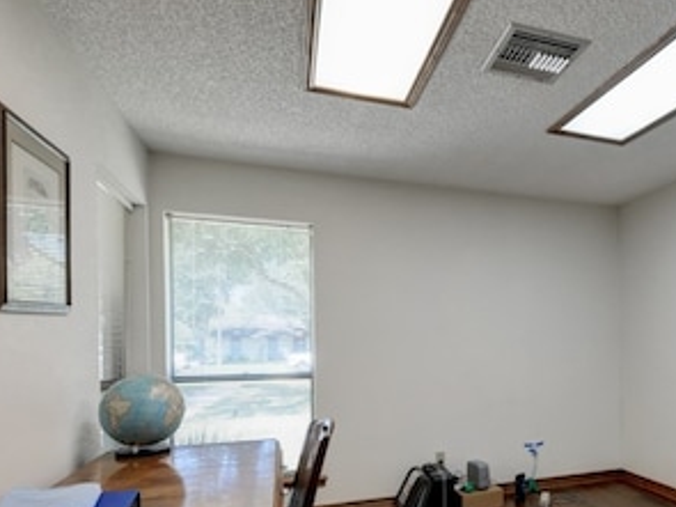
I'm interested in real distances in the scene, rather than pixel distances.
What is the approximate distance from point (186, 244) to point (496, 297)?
2.19m

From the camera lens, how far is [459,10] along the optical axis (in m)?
1.93

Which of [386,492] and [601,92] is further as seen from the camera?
[386,492]

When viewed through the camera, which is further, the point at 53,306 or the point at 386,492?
the point at 386,492

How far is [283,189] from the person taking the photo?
152 inches

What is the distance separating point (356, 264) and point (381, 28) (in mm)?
1901

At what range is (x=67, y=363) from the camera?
2269 mm

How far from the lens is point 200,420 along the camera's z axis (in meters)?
3.60

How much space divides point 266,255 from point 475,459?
2.14 meters

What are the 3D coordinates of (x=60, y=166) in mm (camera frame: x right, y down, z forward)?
(-923, -270, 2304)

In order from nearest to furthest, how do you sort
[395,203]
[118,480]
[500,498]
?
[118,480], [500,498], [395,203]

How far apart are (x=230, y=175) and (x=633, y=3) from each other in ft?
8.83

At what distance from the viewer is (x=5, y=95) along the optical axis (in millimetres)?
1961

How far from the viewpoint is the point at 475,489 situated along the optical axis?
335 centimetres

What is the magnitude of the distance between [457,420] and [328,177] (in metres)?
2.01

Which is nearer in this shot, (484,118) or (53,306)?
(53,306)

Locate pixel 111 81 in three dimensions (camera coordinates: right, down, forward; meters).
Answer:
(-0.91, -0.71, 2.84)

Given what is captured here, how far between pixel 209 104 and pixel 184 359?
1613mm

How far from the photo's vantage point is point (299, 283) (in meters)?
3.83

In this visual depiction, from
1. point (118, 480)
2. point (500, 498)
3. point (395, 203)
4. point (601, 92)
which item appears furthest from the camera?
point (395, 203)

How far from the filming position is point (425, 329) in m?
3.81

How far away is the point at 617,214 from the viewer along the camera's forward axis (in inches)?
164

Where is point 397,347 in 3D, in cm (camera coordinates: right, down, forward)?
(46, 70, 377)
